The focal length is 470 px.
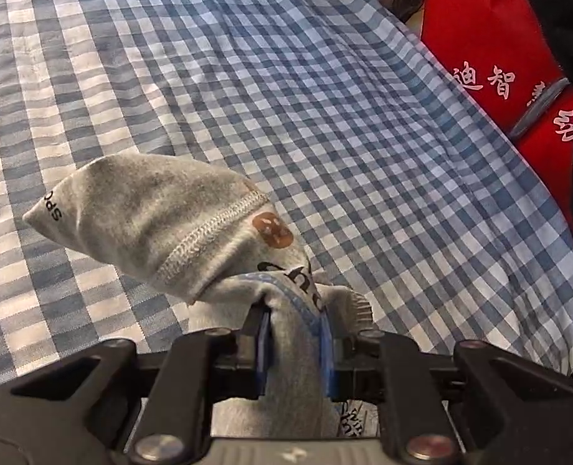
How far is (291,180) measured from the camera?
0.451m

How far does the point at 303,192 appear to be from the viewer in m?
0.449

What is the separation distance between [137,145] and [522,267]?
0.469 meters

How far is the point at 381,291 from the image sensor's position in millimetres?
421

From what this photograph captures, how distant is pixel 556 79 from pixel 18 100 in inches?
25.08

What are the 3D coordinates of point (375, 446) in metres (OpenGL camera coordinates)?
(0.013, -0.033, -0.064)

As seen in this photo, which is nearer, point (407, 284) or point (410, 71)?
point (407, 284)

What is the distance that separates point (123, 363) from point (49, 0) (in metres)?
0.535

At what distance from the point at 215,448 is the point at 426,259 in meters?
0.435

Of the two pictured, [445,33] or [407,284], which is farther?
[445,33]

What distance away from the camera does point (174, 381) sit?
82mm

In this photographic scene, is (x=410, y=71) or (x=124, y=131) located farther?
(x=410, y=71)

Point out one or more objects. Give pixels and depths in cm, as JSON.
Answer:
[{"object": "blue checked bed sheet", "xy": [40, 31], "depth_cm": 42.1}, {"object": "red bag", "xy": [491, 18], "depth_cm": 54.7}]

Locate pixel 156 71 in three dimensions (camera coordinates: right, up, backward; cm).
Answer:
(-14.0, 17.0, -45.9)

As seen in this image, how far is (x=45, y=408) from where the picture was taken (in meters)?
0.068

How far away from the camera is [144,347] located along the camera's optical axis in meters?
0.308

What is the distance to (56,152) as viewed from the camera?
361 mm

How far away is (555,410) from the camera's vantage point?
6.5 centimetres
